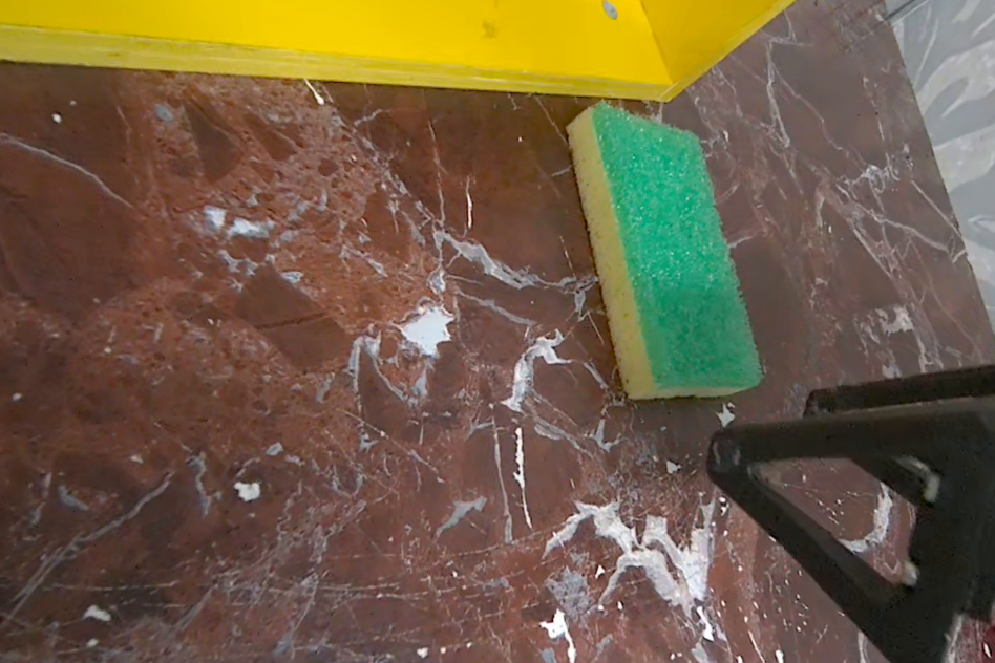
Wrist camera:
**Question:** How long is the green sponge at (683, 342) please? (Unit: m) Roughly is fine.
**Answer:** 0.12 metres

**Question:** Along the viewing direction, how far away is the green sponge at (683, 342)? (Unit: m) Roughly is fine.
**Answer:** 0.29 metres

